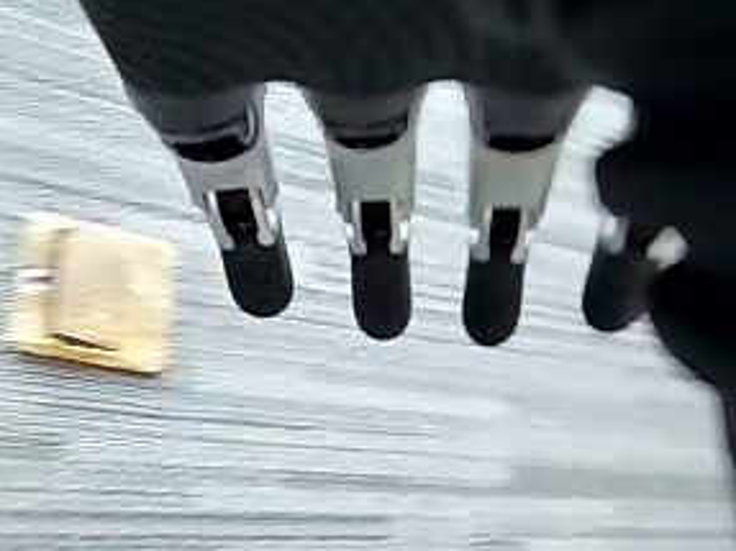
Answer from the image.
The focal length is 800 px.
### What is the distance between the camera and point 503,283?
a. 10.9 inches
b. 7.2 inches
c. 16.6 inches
b.

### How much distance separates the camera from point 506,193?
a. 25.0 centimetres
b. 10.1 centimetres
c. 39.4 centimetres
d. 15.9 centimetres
d.

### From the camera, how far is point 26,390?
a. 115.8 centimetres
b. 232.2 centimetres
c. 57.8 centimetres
c.

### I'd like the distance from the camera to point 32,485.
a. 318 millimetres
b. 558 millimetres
b.

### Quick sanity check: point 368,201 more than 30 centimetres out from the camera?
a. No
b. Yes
a.

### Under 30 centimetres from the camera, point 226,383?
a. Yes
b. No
b.

